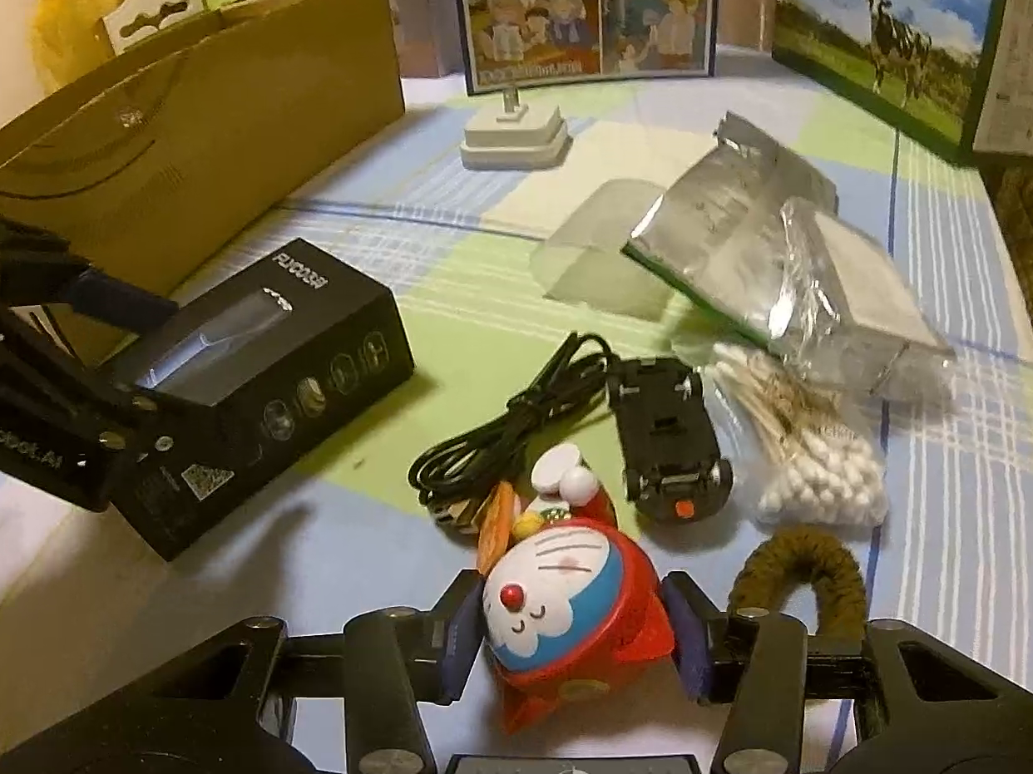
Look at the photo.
The width across the toy at (575, 618) works out to 1.4 in.
Between the toy at (575, 618) and the black box at (289, 347), the greater distance from the camera belongs to the black box.
The brown cardboard box at (150, 160) appears at a camera distance of 10.3 in.
